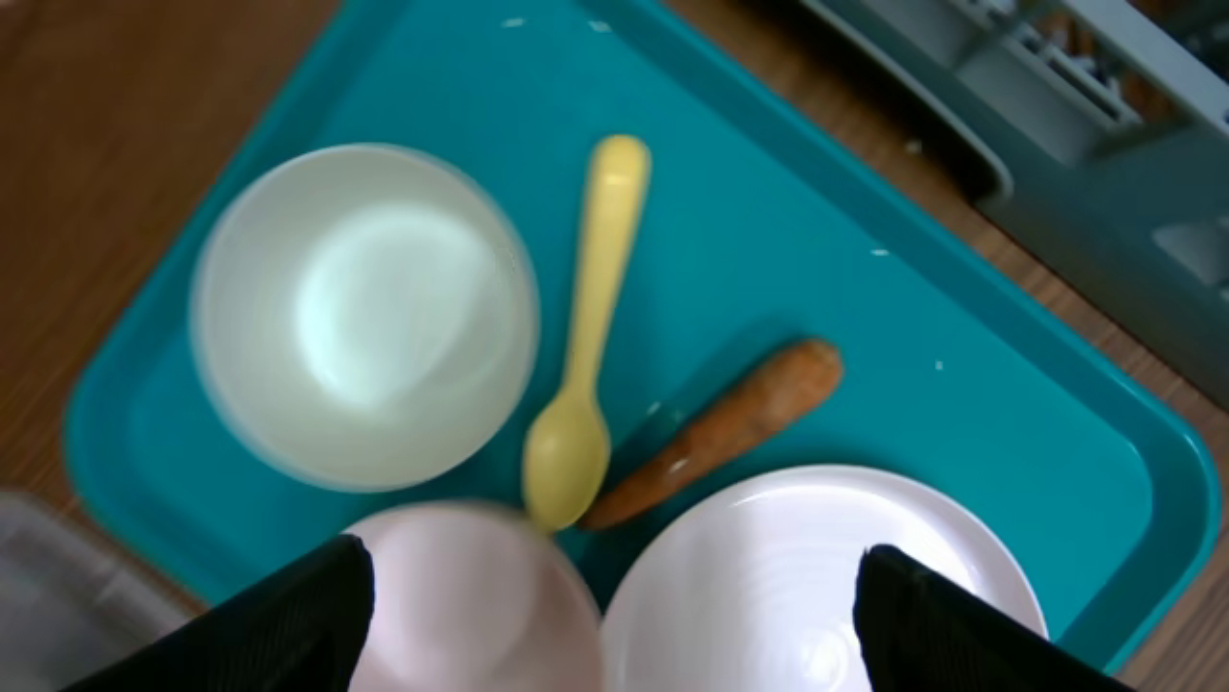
Question: I need the width of the orange-brown stick. Measure in centimeters. No need to be exact.
Answer: roughly 2 cm

Question: how long the orange-brown stick in real life
Measure in centimeters. No need to be exact.
Answer: roughly 12 cm

Question: How far is it from the teal tray near (788,250) over to the pale yellow spoon near (569,439) (centimeters)? No need to be exact.
Answer: roughly 12 cm

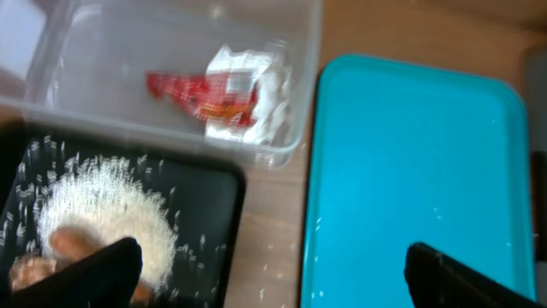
Question: I need the width of the red wrapper. Measure in centimeters. No need to be exact.
Answer: roughly 5 cm

Question: how long the red wrapper in real life
Measure in centimeters. No need to be exact.
Answer: roughly 10 cm

